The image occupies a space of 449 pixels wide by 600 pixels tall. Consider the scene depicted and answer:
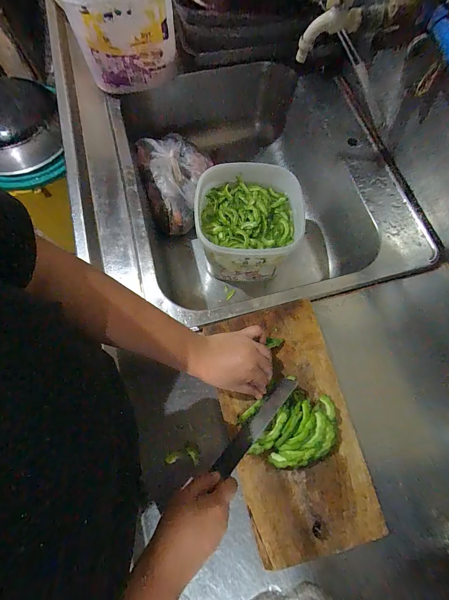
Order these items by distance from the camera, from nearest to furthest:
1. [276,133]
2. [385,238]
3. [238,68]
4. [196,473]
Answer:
1. [196,473]
2. [385,238]
3. [238,68]
4. [276,133]

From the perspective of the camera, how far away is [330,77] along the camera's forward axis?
0.63 meters

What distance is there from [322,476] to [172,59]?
83.1 cm

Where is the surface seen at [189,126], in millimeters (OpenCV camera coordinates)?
(-94, -467, 753)

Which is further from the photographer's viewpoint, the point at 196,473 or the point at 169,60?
the point at 169,60

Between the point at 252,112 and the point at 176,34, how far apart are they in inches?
10.14

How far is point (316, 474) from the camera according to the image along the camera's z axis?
39.0cm

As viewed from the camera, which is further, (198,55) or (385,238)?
(198,55)

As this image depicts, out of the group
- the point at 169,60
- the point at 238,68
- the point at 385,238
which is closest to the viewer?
the point at 385,238

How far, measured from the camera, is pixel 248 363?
36.7 centimetres

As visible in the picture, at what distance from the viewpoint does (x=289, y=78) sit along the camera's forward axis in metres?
0.68

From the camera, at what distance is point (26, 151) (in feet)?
2.89

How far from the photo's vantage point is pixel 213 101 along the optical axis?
723mm

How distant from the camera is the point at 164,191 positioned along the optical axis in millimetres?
657

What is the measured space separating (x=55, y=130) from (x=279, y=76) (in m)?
0.72

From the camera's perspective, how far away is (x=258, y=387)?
38.6 cm

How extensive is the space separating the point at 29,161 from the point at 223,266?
781 mm

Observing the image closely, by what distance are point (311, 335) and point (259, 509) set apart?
0.843 feet

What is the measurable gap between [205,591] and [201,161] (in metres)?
0.81

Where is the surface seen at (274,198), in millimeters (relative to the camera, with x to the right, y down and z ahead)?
(113, -231, 632)

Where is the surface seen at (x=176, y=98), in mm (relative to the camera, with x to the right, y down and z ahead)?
(-117, -493, 683)

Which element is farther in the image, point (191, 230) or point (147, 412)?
point (191, 230)

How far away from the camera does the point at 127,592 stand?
0.26 metres
